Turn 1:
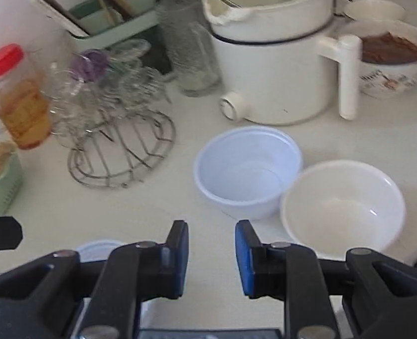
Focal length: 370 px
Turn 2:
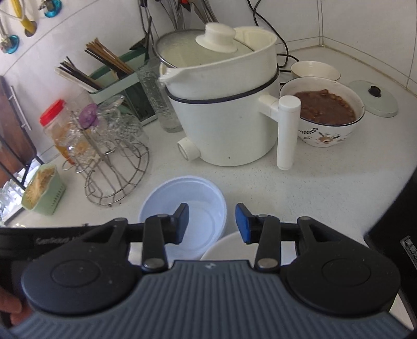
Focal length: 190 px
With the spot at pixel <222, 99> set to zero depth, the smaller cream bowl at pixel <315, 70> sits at 6.2 in.
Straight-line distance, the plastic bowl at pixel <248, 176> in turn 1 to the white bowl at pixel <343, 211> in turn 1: 5.0 in.
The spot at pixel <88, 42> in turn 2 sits 13.6 in from the camera.
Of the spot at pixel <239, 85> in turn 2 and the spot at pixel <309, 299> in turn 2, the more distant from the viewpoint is the spot at pixel <239, 85> in turn 2.
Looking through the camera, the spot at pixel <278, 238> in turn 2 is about 2.8 in away.
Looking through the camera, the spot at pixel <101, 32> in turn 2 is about 13.7 in away.
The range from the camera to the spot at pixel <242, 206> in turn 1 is 14.5 in.
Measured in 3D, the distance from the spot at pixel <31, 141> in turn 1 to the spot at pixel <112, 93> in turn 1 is 8.0 in.
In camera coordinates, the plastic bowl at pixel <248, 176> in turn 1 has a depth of 17.6 in.
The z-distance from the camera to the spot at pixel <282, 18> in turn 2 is 19.3 in.
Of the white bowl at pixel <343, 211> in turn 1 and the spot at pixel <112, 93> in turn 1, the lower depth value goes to the white bowl at pixel <343, 211> in turn 1.
